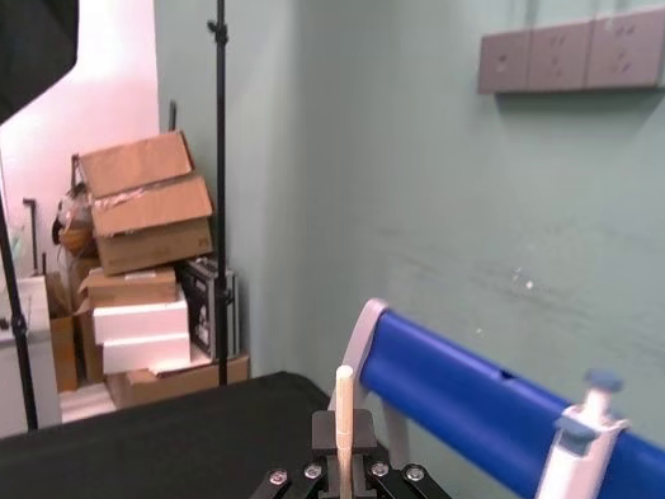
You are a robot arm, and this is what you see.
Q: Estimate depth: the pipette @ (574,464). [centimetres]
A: 27.3
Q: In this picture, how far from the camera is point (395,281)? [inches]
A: 41.8
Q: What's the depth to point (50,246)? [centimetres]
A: 232.3
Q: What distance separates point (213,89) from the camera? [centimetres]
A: 184.2
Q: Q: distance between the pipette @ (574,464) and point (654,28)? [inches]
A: 20.6
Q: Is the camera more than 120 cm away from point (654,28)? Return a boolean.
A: false
